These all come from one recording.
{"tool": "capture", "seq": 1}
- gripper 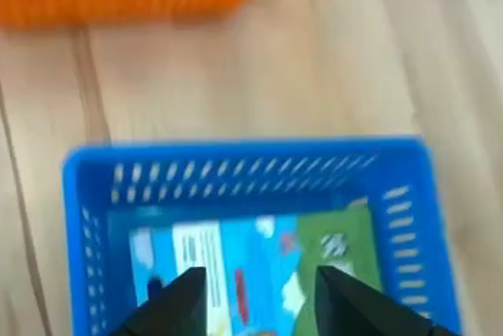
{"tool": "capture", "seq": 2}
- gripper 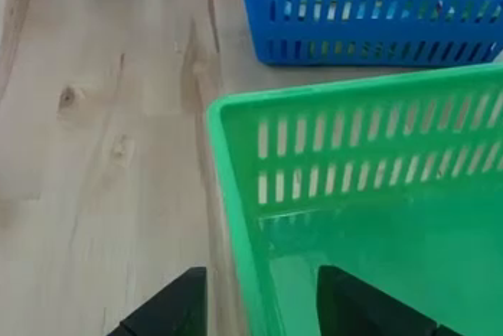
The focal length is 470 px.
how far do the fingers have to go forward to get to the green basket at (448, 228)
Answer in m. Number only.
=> 0.077
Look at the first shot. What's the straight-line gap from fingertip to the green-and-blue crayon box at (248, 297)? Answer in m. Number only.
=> 0.082
